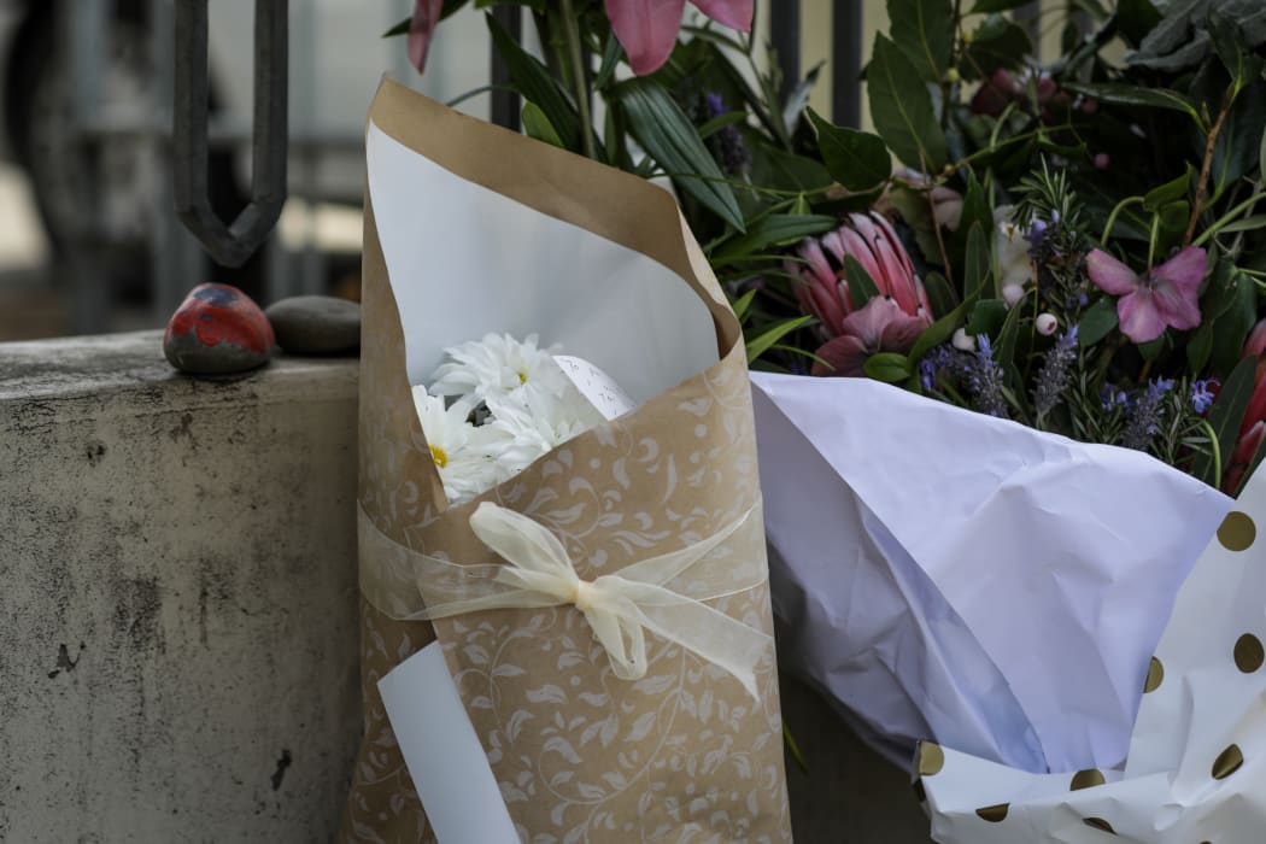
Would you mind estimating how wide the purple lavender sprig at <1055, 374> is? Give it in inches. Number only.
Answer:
0.6
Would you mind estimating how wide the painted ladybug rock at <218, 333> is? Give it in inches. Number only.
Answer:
2.2
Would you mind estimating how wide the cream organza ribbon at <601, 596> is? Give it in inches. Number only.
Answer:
1.6
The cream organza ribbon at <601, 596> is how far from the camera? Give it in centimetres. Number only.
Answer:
80.6
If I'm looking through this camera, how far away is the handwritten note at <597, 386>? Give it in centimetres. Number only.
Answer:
86.1
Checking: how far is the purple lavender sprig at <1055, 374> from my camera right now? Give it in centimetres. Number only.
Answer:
91.3
